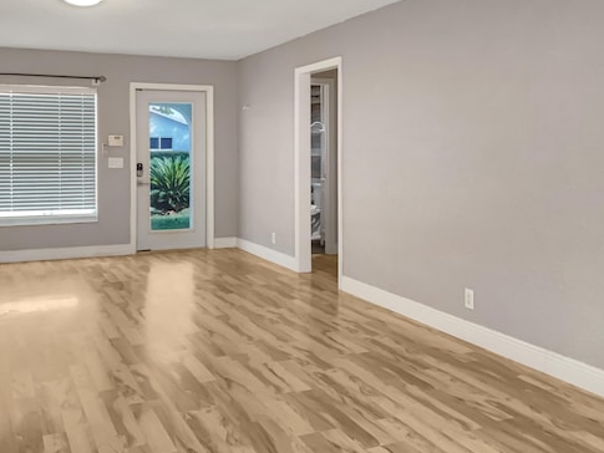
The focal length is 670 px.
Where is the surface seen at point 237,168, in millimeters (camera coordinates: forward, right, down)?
(8692, -846, -757)

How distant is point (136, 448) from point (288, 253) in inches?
178

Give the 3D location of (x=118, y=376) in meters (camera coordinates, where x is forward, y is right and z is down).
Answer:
(3.74, -1.02, 0.84)

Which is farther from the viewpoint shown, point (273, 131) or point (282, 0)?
point (273, 131)

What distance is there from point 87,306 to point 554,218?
3.62 meters

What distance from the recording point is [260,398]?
11.2 ft

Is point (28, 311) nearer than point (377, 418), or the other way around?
point (377, 418)

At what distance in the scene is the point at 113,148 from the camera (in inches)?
317

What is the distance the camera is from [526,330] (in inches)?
157

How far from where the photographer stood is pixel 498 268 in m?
4.19

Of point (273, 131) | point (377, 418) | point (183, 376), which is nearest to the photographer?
point (377, 418)

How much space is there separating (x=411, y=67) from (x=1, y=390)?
3.49m

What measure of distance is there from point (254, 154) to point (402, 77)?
335 cm

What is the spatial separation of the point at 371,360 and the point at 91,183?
16.9ft

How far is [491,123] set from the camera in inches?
166

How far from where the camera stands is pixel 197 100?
27.8ft

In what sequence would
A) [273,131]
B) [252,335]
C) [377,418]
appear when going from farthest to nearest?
[273,131] > [252,335] > [377,418]

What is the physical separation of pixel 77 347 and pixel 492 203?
280cm

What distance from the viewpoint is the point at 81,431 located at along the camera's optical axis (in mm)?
3005

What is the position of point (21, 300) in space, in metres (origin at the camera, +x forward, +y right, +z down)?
(5.65, -2.37, 0.63)

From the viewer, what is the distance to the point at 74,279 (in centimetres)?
658

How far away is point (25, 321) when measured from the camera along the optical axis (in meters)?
4.94

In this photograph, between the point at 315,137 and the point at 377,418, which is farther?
the point at 315,137
